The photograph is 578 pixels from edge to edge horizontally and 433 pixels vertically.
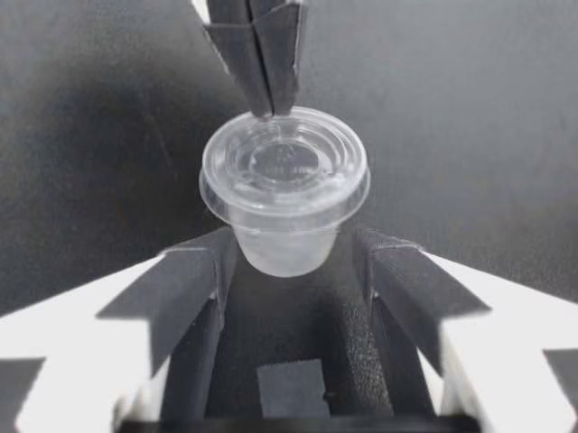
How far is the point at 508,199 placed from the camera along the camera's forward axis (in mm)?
196

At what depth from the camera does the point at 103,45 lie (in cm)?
19.4

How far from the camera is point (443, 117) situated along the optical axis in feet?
0.67

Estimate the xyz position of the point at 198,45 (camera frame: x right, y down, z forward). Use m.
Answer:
(-0.038, -0.058, 0.200)

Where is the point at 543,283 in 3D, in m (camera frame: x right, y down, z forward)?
(0.076, 0.023, 0.185)

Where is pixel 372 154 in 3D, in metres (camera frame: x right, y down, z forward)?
(0.022, -0.020, 0.194)

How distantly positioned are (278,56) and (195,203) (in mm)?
63

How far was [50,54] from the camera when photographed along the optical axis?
18.9cm

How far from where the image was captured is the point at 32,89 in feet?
0.60

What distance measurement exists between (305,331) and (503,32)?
144 mm

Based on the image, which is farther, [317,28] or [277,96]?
[317,28]

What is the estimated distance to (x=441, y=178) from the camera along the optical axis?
0.639 feet

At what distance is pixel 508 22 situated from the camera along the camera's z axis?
0.23 metres

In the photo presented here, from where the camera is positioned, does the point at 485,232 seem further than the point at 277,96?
Yes

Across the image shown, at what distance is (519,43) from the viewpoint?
22.5cm

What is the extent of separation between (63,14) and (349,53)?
0.10 meters

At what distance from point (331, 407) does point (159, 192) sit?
0.08m

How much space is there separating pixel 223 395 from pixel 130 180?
0.07 metres

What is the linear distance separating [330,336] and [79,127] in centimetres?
10.1

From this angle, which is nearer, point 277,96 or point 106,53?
point 277,96

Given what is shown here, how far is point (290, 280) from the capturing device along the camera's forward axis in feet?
0.56
